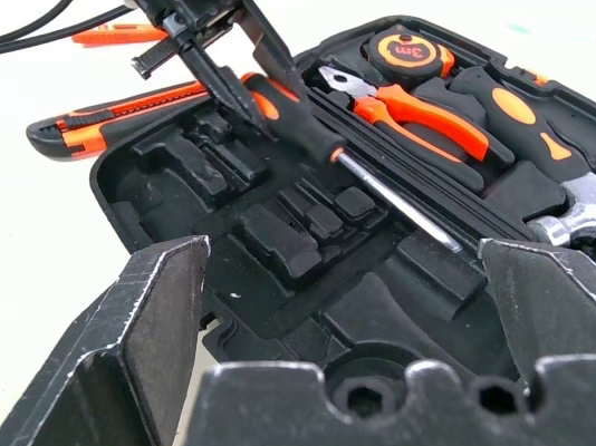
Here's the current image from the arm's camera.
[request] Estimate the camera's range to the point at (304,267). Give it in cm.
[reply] 22 centimetres
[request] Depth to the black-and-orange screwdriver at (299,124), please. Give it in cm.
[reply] 26 centimetres
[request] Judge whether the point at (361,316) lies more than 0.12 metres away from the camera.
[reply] yes
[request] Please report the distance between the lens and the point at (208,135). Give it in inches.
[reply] 11 inches
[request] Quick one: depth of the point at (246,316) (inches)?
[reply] 8 inches
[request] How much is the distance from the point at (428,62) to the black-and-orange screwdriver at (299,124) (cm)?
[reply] 13 centimetres
